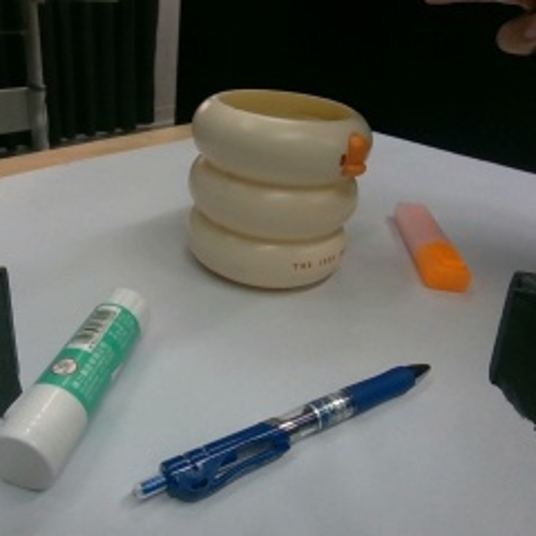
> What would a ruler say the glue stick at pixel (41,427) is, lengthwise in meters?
About 0.097 m
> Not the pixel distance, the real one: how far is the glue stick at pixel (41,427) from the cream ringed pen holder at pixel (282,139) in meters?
About 0.171 m
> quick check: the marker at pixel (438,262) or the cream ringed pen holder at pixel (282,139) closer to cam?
The cream ringed pen holder
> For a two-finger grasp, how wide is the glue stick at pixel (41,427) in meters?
About 0.023 m
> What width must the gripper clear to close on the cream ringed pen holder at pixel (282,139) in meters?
About 0.094 m
